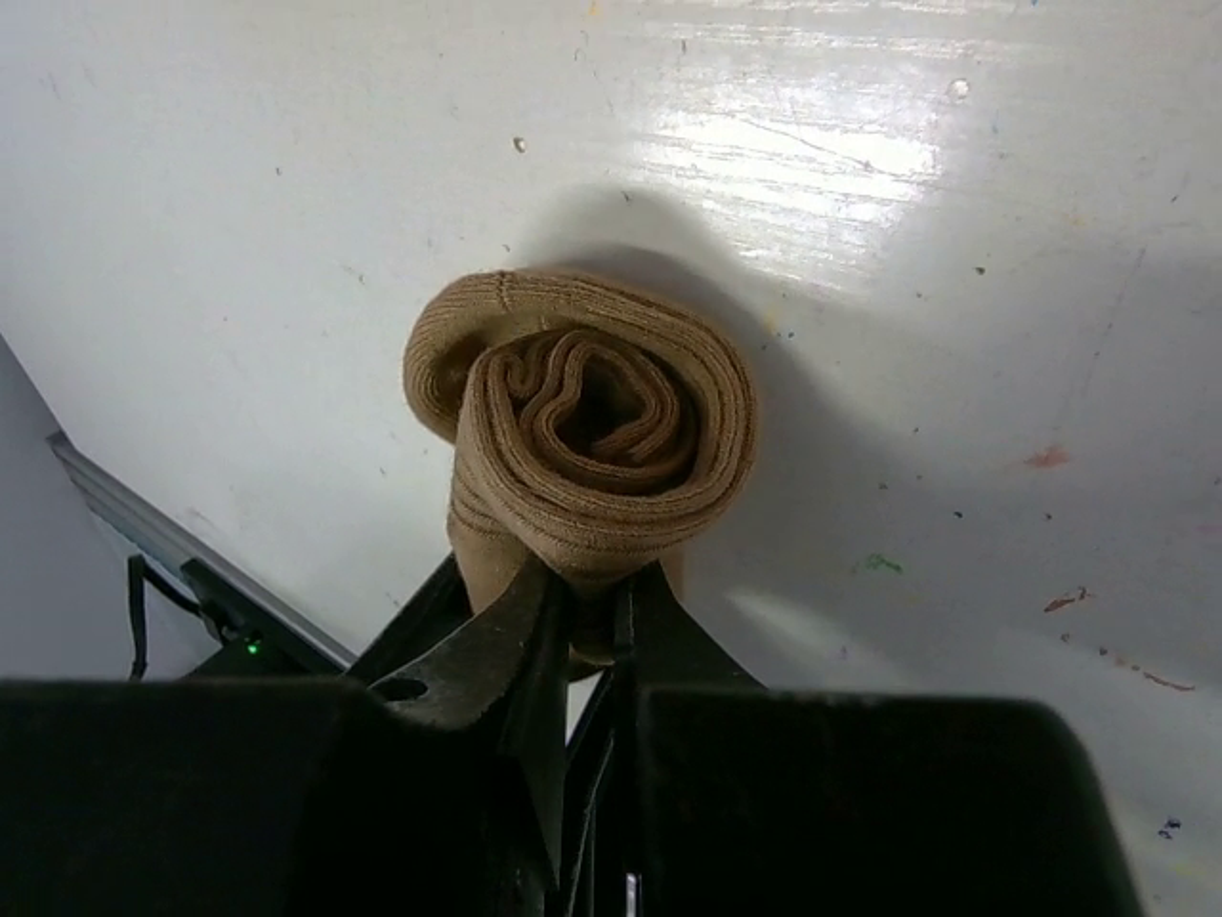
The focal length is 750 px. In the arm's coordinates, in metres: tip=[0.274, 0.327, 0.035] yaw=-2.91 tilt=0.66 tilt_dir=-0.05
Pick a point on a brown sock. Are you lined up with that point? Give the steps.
Brown sock: at (592, 405)
Going straight down, the gripper lands at: (669, 480)
Error right in the image ≈ -0.007 m
Error up in the image ≈ 0.028 m
Image right, in the arm's axes = (cos(yaw), sin(yaw)) = (cos(-2.91), sin(-2.91)) = (-0.973, -0.230)
Image up, in the arm's axes = (-sin(yaw), cos(yaw)) = (0.230, -0.973)
Move = error right × image right + error up × image up = -0.007 × (-0.973, -0.230) + 0.028 × (0.230, -0.973) = (0.013, -0.026) m
Goal = tip + move = (0.274, 0.327) + (0.013, -0.026) = (0.287, 0.301) m
Distance to move = √(0.013² + (-0.026)²) = 0.029 m
Lined up (within 0.02 m)? 0.029 ≥ 0.02, so no
